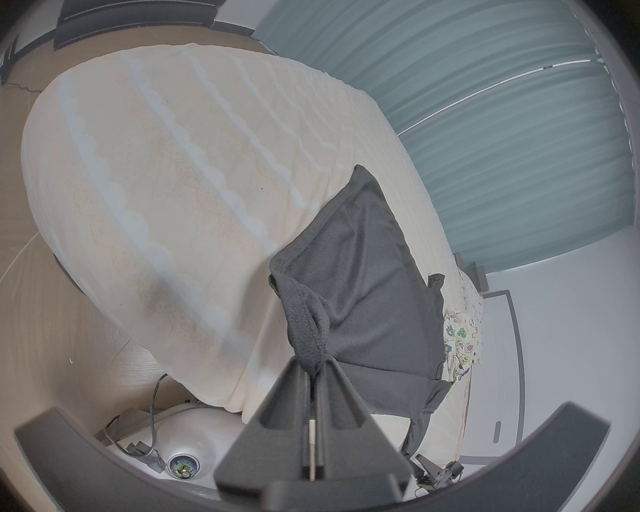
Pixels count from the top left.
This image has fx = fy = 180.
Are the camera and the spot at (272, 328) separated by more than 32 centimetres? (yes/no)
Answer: No
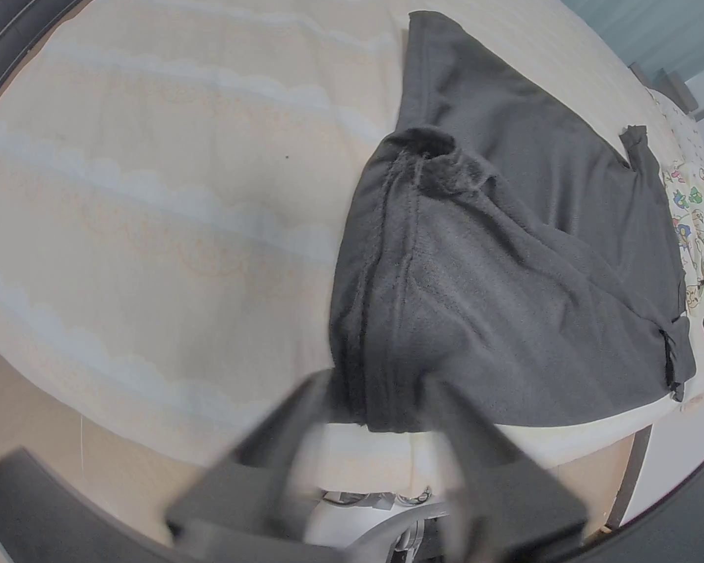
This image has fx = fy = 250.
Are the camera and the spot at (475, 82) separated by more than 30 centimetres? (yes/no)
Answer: No
